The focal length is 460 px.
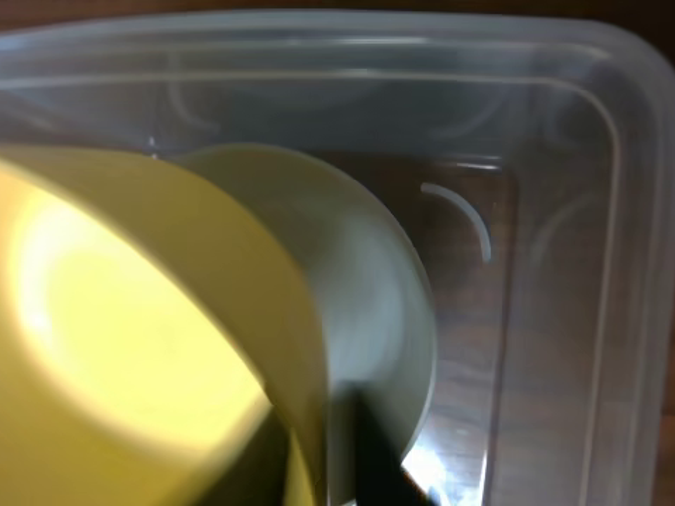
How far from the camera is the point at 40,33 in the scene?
218 mm

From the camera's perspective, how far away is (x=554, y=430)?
0.577 ft

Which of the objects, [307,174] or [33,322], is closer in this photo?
[33,322]

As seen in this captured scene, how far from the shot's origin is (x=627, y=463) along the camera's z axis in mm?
171

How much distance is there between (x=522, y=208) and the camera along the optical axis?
173 mm

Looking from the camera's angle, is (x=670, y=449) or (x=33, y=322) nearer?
(x=33, y=322)

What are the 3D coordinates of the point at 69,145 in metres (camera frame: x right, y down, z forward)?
(-0.132, -0.053, 0.217)

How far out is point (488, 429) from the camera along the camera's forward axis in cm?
18.1

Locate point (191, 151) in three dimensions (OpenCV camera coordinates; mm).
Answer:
(-65, -46, 202)

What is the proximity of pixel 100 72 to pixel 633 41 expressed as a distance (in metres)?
0.222

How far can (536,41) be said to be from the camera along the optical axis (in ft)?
0.551

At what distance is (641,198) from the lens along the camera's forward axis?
0.165 meters

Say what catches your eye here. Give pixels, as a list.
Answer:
- white bowl (356, 281)
- yellow bowl (83, 323)

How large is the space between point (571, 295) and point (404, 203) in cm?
7.1

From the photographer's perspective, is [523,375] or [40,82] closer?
[523,375]

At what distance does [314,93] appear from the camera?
0.619 feet

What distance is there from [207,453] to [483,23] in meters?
0.176

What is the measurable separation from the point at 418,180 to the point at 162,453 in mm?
131
